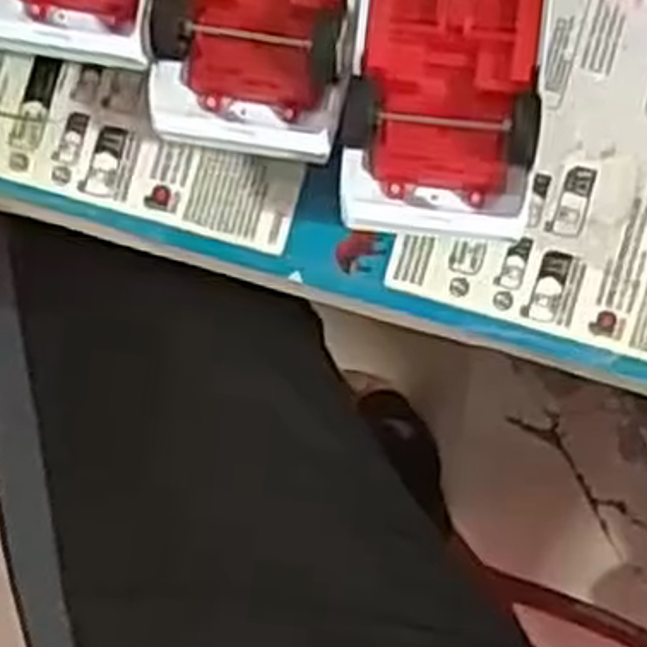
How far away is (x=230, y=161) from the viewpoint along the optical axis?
368 mm

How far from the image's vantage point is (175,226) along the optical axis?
1.210 ft

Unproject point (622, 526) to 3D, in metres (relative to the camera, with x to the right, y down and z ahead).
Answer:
(0.272, 0.184, 1.045)

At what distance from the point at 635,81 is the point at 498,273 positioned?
0.233 feet

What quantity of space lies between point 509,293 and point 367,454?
0.170 meters

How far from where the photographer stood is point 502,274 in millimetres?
356

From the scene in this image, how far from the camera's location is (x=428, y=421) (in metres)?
1.063

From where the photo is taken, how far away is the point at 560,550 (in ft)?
3.451

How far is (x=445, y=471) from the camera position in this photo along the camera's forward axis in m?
1.063

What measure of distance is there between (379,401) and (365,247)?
67.3 cm

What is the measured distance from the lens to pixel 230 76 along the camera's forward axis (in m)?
0.347

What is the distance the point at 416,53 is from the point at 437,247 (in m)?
0.058

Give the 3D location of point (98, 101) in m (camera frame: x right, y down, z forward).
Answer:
(-0.069, -0.068, 0.372)

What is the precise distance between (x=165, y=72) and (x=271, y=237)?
57 mm

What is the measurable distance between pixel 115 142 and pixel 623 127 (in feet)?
0.511

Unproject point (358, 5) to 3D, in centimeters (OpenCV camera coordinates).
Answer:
(1.0, -8.9, 33.5)

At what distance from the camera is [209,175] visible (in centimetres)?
36.9

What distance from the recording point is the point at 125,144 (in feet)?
1.217
